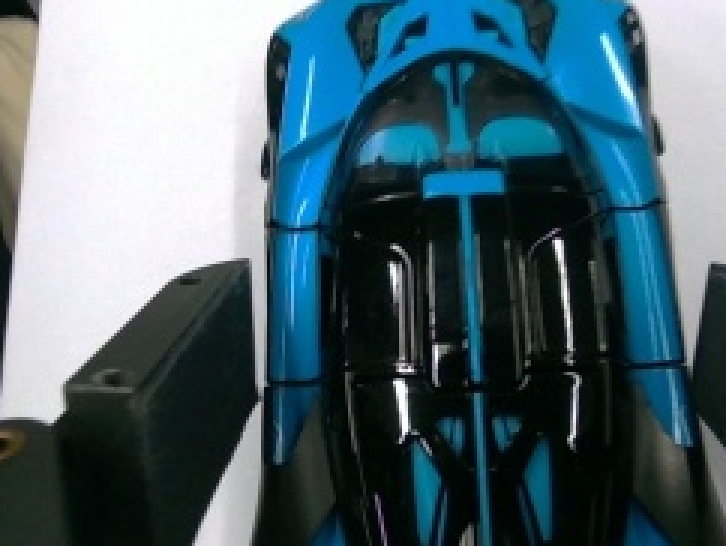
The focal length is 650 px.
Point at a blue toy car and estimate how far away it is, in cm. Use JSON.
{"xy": [484, 484], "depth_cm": 7.2}
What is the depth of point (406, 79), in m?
0.098
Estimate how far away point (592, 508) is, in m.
0.072
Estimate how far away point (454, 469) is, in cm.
7.2
